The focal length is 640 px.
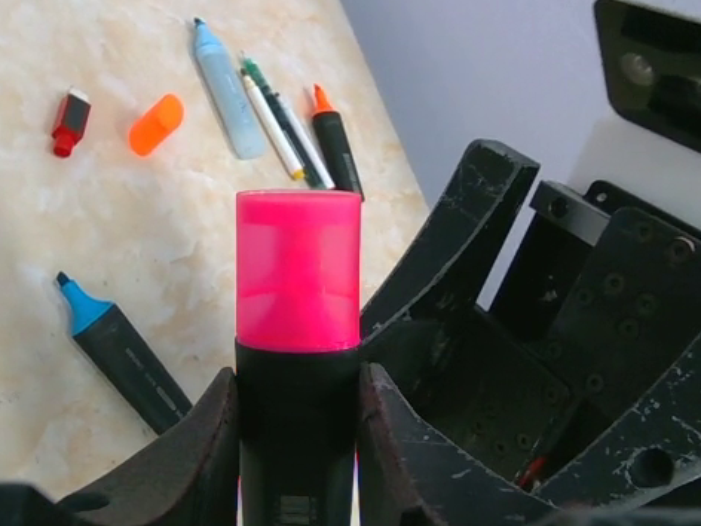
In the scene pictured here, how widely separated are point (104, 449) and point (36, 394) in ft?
0.132

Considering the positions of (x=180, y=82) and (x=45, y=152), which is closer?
(x=45, y=152)

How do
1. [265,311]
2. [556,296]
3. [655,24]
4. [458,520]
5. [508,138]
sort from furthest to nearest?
1. [508,138]
2. [556,296]
3. [655,24]
4. [265,311]
5. [458,520]

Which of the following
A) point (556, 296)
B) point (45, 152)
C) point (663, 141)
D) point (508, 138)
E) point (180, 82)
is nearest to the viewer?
point (663, 141)

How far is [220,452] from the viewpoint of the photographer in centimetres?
9.2

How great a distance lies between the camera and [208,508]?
0.266ft

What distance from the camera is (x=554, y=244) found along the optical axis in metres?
0.200

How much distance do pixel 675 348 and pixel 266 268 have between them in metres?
0.103

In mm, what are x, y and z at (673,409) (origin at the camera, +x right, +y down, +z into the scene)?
(68, 31, 140)

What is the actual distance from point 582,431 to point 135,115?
0.305m

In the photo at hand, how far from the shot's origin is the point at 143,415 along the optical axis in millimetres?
299

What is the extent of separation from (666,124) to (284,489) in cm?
13.2

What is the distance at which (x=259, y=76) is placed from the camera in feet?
1.540

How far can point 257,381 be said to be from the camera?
5.19 inches

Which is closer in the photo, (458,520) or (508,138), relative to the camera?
(458,520)

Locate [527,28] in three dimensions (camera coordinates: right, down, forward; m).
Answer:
(0.157, -0.208, 0.596)

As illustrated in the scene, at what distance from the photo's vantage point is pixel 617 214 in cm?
17.3

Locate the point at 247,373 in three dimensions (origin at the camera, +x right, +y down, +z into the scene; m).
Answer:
(-0.022, 0.023, 0.133)

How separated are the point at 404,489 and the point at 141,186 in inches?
12.40

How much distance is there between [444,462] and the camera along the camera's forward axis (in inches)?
3.54

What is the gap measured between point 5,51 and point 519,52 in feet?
1.442

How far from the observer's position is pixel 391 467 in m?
0.088

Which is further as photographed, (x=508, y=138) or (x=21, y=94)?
(x=508, y=138)
